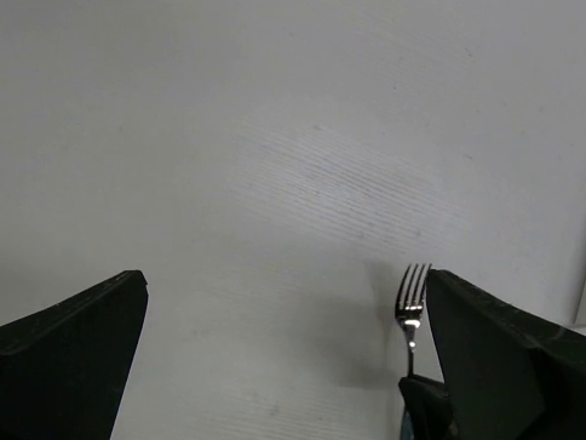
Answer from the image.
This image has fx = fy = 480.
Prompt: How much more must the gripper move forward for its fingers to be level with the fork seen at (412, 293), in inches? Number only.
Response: 6

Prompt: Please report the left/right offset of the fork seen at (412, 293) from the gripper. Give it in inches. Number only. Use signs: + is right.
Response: 4

